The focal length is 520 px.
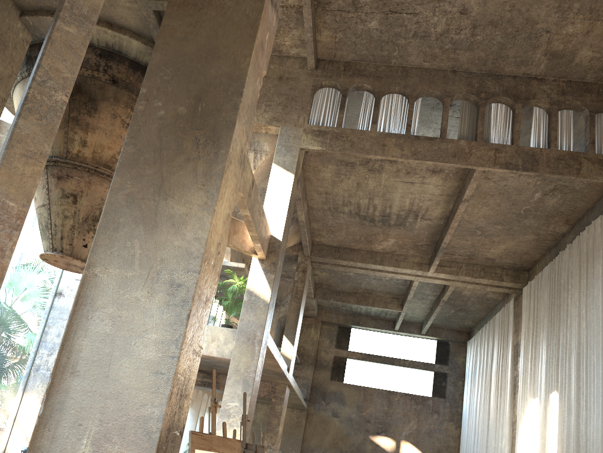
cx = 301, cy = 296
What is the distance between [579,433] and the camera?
12862mm

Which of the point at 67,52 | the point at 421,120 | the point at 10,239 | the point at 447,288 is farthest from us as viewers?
the point at 447,288

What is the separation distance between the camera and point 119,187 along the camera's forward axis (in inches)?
199

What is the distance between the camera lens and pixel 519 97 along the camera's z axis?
12997 millimetres

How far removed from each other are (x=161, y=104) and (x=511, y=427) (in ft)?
56.7

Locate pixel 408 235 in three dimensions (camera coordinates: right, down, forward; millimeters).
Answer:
(3711, -2133, 17966)

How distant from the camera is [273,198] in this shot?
1262 cm

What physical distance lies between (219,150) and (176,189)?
22.4 inches

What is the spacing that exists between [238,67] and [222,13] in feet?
2.50

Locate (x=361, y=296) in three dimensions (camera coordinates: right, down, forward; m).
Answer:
(2.88, -0.01, 24.96)

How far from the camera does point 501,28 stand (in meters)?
11.9

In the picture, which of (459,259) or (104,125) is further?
(459,259)

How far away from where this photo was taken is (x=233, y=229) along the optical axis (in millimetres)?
11715

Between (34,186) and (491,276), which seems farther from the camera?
(491,276)

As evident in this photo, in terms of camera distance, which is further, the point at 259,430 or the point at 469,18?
the point at 259,430

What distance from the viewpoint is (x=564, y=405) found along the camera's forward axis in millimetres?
13897

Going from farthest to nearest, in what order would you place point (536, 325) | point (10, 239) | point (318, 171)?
point (536, 325) > point (318, 171) > point (10, 239)

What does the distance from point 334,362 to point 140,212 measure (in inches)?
940

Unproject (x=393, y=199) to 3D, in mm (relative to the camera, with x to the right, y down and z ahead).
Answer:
(2795, -2971, 15794)

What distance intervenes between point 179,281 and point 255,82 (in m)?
2.48

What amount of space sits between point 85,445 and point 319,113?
11.3 metres

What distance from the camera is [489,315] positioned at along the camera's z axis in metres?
24.2

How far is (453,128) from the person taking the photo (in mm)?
18777
